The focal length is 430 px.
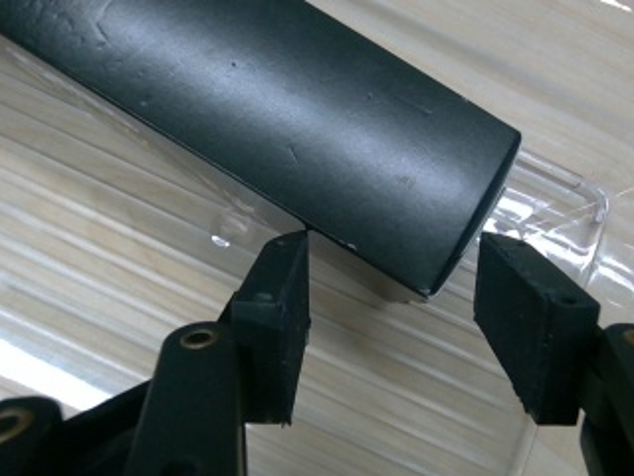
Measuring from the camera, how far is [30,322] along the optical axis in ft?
0.500

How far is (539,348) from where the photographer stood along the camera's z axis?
7.1cm

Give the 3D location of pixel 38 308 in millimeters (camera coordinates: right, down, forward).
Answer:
(-93, 24, 153)

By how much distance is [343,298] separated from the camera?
0.155 m

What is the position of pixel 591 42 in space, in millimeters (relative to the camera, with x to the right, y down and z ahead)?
(119, -85, 175)

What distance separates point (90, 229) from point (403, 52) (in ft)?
0.447

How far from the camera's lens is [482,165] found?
0.111m

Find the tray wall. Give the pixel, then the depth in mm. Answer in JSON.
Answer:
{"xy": [571, 195], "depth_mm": 163}

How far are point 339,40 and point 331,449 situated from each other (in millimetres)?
129

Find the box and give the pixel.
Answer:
(333, 119)

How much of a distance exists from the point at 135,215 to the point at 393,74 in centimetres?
10.2

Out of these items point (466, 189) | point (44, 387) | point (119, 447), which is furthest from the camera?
point (44, 387)

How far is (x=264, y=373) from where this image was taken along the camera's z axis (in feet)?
0.241

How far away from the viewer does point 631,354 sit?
0.060 metres

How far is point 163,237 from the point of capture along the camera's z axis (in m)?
0.158

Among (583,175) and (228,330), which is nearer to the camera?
(228,330)

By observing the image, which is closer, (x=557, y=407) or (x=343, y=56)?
(x=557, y=407)

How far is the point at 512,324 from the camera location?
82mm

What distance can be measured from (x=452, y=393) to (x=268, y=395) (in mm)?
98
